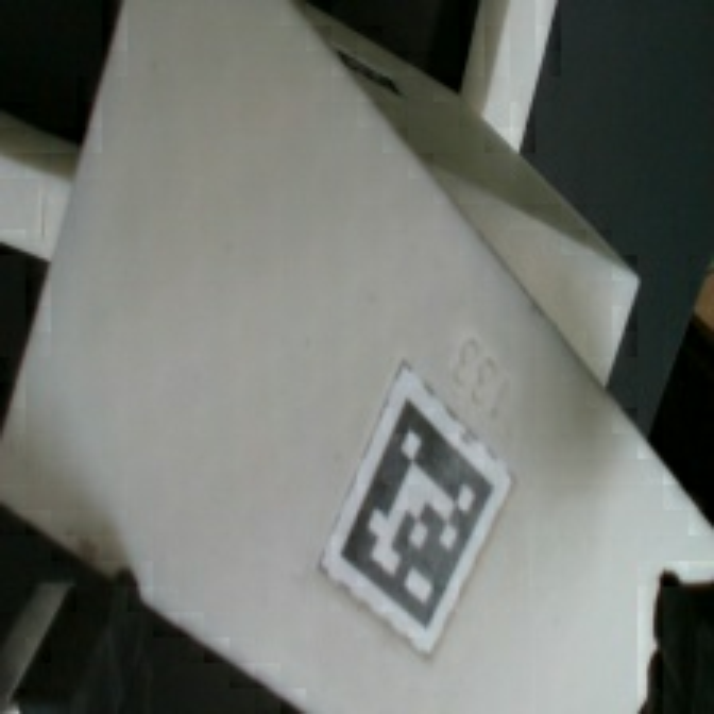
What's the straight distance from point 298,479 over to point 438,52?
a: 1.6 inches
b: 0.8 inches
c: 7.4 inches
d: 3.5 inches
c: 7.4 inches
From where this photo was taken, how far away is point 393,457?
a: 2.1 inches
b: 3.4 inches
b: 3.4 inches
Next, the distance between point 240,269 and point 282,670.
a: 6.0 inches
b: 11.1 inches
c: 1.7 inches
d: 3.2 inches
c: 1.7 inches
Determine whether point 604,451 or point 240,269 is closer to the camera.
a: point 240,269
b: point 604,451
a: point 240,269
